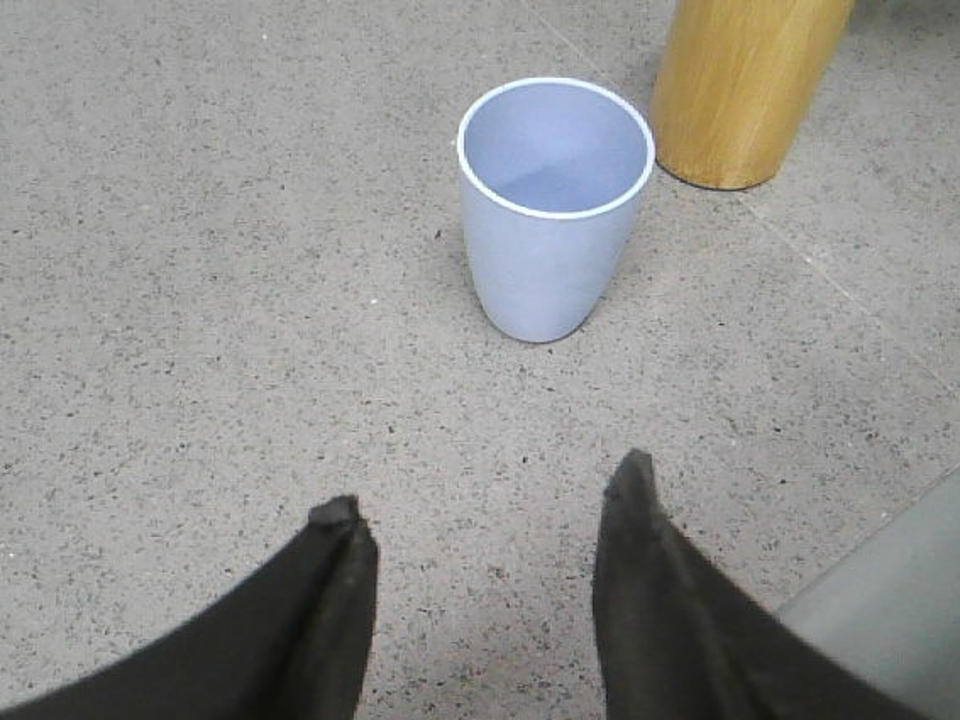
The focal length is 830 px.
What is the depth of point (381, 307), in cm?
41.6
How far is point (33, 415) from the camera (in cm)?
37.6
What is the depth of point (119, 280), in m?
0.418
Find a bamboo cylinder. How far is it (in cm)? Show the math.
Position in the image: (744, 60)
Endpoints: (663, 62), (808, 102)
Size in the image = sqrt((808 - 663)^2 + (102 - 62)^2) = 150 px
Actual size ≈ 7.7 cm
Distance = focal length * actual size / size in the image = 830 * 7.7 / 150 = 42.6 cm
